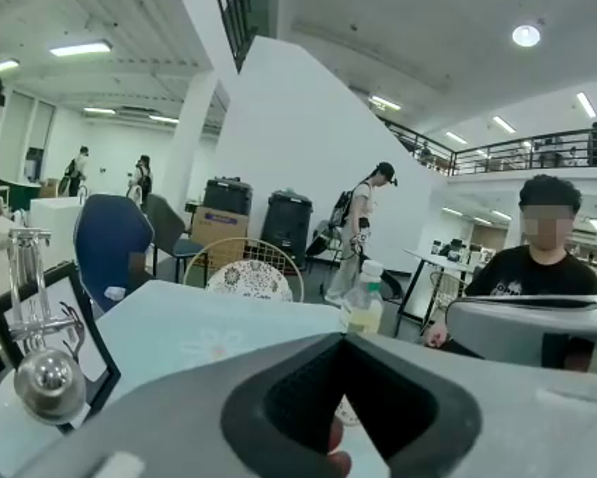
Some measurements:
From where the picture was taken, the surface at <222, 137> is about 298 centimetres away.
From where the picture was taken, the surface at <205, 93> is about 222 centimetres away.
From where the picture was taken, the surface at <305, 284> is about 263 centimetres away.
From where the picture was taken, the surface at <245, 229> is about 245 centimetres away.
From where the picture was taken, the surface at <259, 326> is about 53 centimetres away.
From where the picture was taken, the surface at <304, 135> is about 307 centimetres away.
